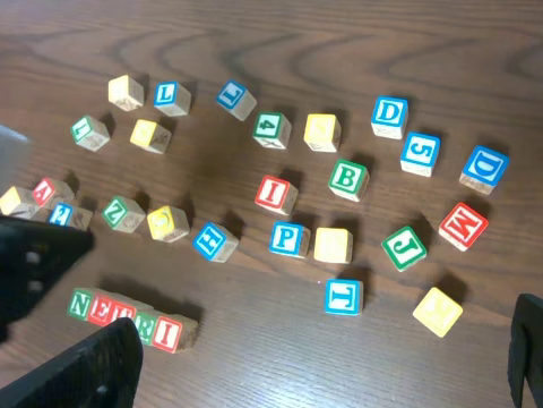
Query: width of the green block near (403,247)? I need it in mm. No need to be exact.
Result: 29 millimetres.
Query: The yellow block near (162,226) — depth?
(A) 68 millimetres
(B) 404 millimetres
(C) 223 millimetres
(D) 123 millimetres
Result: (B) 404 millimetres
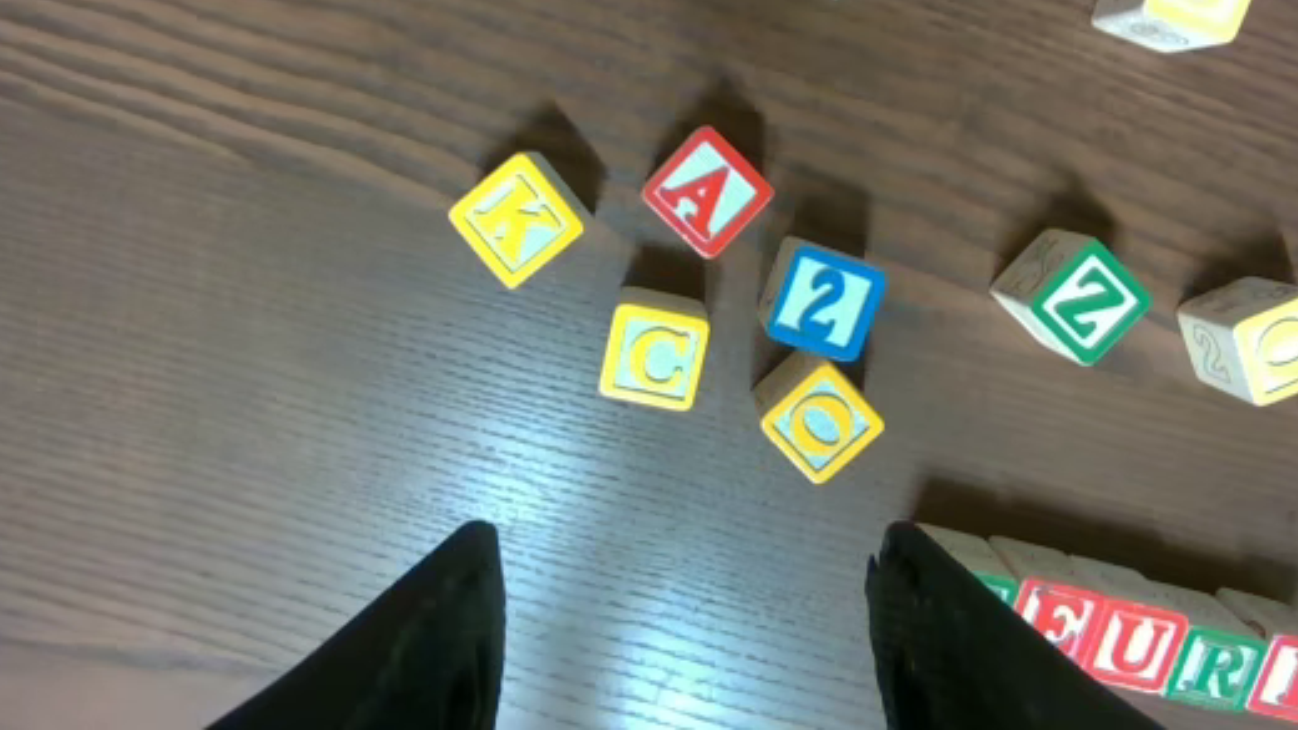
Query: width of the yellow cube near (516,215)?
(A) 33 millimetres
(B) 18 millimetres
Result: (A) 33 millimetres
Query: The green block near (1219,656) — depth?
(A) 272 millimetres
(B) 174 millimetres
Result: (A) 272 millimetres
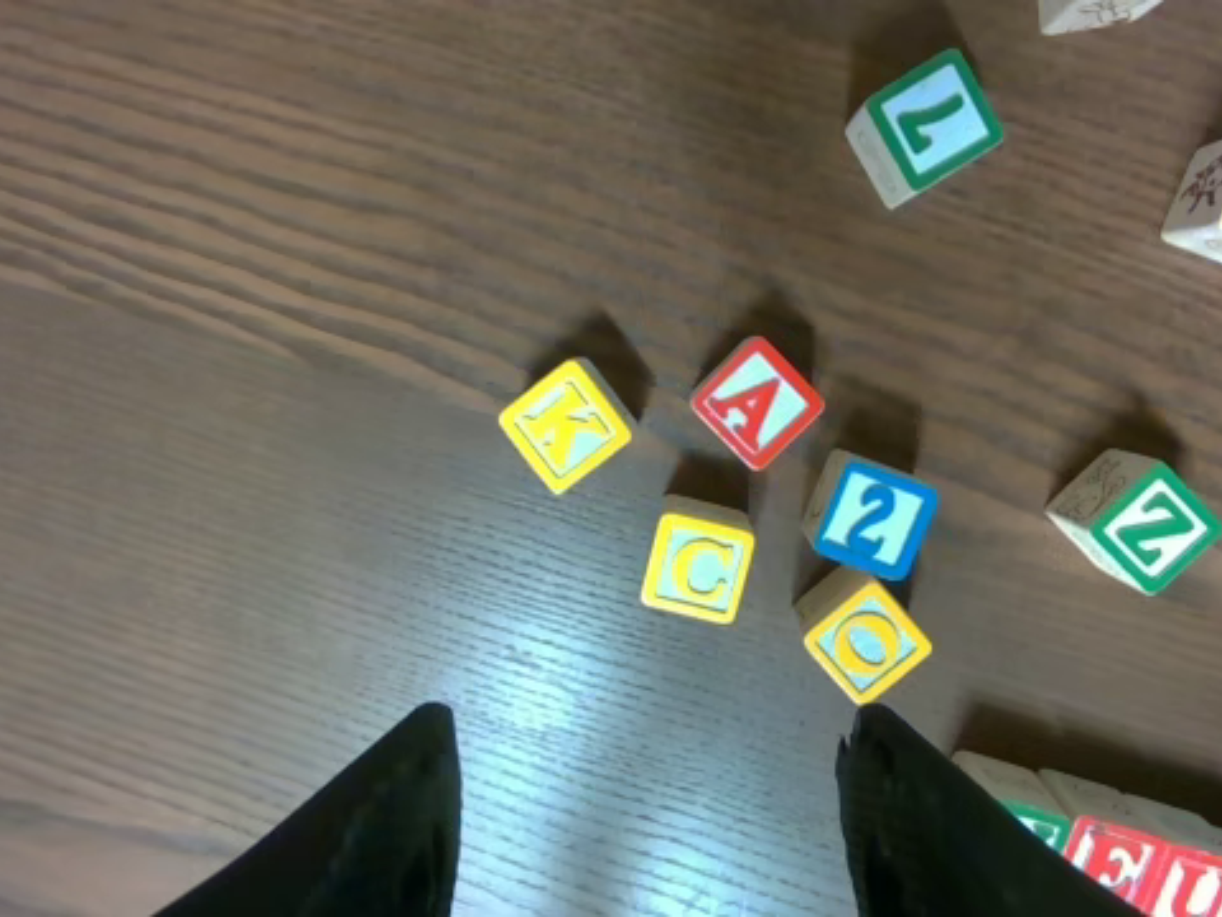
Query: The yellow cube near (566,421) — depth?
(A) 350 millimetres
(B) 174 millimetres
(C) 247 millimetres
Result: (C) 247 millimetres
